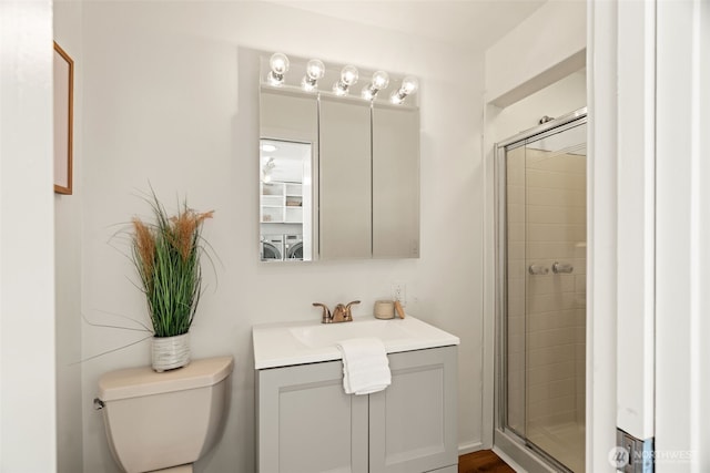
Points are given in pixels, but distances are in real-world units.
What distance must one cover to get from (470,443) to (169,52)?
2.64 metres

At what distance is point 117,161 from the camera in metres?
1.48

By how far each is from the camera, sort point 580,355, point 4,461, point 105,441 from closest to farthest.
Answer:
point 4,461, point 105,441, point 580,355

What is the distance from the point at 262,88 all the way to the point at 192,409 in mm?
1438

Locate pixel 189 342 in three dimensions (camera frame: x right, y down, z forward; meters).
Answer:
(-0.72, 0.46, 1.49)

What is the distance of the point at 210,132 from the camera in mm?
1606

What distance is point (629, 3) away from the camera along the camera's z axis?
431 millimetres

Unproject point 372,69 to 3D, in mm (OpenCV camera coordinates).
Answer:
(95, -928, 1895)

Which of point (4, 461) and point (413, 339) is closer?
point (4, 461)

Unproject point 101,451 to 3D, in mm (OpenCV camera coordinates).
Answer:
(-1069, 908, 1443)

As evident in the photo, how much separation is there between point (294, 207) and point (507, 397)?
1.69 metres

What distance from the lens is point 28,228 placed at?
29cm

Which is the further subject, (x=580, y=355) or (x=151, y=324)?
(x=580, y=355)

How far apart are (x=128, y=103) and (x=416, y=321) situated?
1.69m

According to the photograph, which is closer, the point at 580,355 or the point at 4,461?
the point at 4,461

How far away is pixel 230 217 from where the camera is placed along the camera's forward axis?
1.64 metres

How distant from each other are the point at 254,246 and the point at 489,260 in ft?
4.65

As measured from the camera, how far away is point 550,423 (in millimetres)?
1926

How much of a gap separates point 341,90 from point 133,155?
1025 mm

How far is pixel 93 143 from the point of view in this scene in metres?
1.45

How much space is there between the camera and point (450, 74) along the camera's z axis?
2.08m

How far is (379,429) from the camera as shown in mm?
1373

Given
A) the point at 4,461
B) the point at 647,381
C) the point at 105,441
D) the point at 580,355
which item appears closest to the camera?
the point at 4,461
